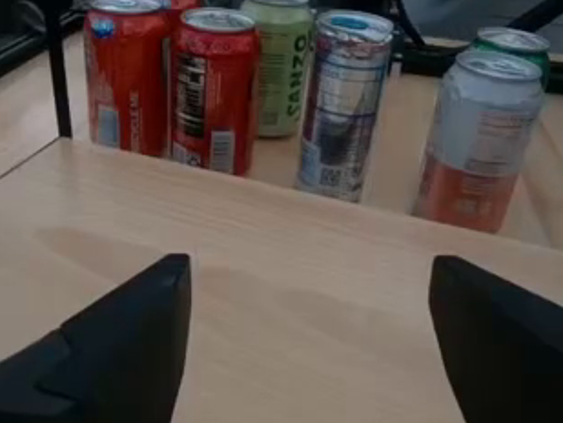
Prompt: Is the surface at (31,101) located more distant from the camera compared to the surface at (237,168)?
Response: yep

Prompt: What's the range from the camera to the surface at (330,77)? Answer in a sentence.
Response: It's roughly 40.0 centimeters from the lens.

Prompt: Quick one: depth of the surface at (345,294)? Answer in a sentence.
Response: The camera is 30.4 centimeters from the surface at (345,294).

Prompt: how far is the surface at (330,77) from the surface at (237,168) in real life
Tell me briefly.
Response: 10.7 centimeters

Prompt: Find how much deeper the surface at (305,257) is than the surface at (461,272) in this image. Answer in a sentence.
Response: The surface at (305,257) is 22.8 centimeters farther back.

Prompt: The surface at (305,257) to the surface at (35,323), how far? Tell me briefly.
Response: Around 14.0 centimeters, point to point.

